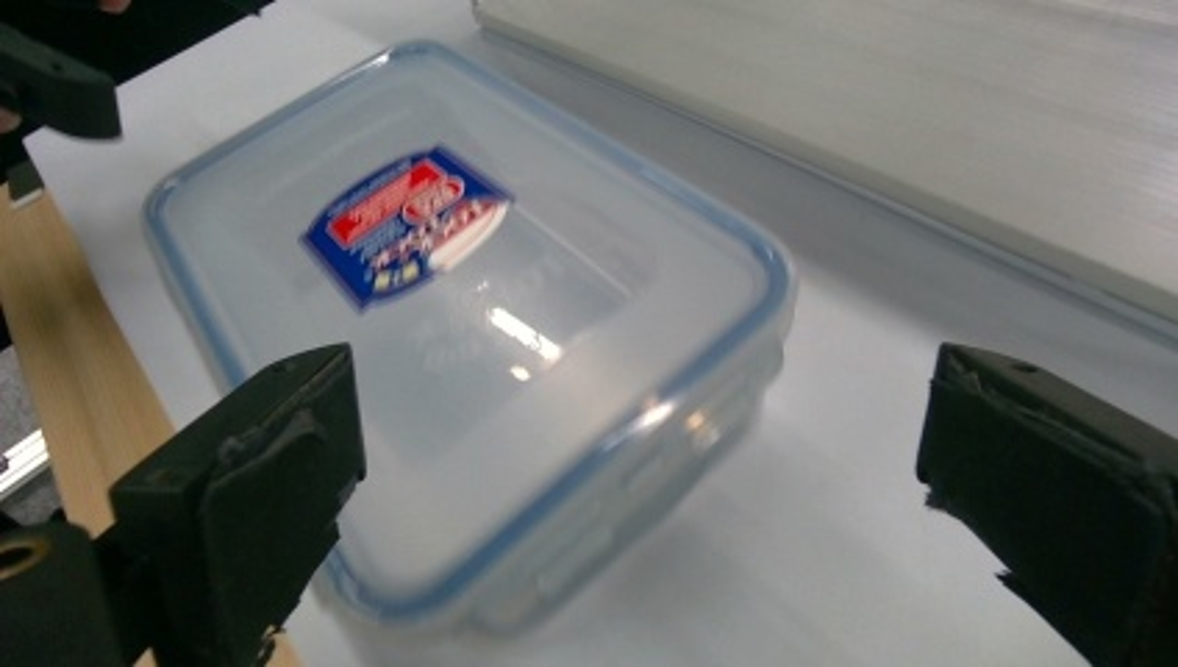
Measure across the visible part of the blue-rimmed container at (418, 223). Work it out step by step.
Actual size ≈ 18.7 cm
Edges: (355, 67), (627, 539)
Apparent size = √((627 - 355)² + (539 - 67)²) = 545 px
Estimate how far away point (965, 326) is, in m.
0.20
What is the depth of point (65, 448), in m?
0.25
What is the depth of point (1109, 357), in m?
0.18
